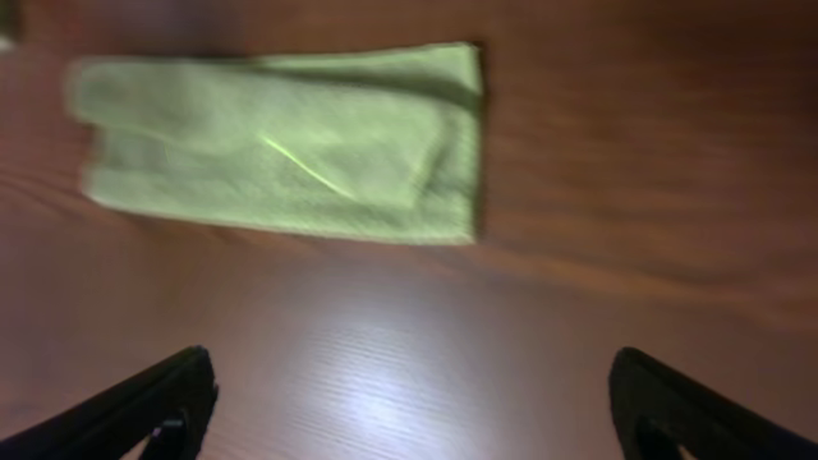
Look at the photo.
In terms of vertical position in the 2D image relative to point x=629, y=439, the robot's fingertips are further up.
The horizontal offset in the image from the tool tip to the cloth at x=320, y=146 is 6.0 cm to the left.
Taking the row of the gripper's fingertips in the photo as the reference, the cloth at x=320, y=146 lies above it.
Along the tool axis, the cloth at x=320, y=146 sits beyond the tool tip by 21.2 cm.
